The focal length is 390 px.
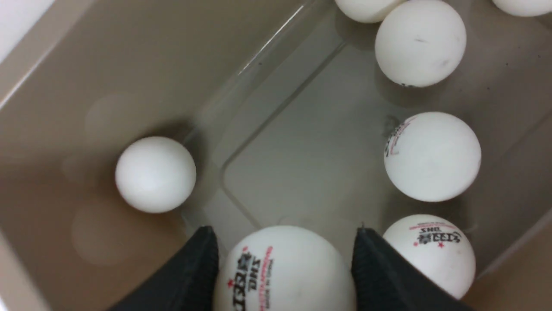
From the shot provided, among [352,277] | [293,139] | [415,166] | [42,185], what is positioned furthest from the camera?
[293,139]

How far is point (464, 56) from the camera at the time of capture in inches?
7.58

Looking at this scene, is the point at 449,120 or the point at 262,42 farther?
the point at 262,42

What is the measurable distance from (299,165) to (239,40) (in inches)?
3.03

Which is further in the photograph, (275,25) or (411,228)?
(275,25)

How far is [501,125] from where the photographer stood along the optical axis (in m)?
0.184

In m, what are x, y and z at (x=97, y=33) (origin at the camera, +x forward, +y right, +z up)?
(0.151, -0.070, 0.049)

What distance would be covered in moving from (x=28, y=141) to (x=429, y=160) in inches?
6.50

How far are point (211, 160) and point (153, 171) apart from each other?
0.040 meters

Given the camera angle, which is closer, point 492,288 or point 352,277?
point 352,277

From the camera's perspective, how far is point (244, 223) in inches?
8.30

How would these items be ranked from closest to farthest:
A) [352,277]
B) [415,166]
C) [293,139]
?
1. [352,277]
2. [415,166]
3. [293,139]

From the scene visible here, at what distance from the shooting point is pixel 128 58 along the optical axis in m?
0.172

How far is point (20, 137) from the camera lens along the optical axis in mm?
160

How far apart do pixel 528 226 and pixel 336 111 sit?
0.340 ft

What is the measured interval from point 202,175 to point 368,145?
3.65 inches

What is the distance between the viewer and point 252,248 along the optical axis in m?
0.097

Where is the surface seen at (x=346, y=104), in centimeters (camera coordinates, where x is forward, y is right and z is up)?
(20.5, 3.6, 2.9)

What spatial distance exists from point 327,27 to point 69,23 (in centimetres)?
12.7

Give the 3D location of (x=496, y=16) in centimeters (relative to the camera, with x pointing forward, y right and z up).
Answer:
(19.1, 10.7, 7.1)

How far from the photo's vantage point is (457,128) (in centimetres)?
15.6

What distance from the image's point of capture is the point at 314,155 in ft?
0.677

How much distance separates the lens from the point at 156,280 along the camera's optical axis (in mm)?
85
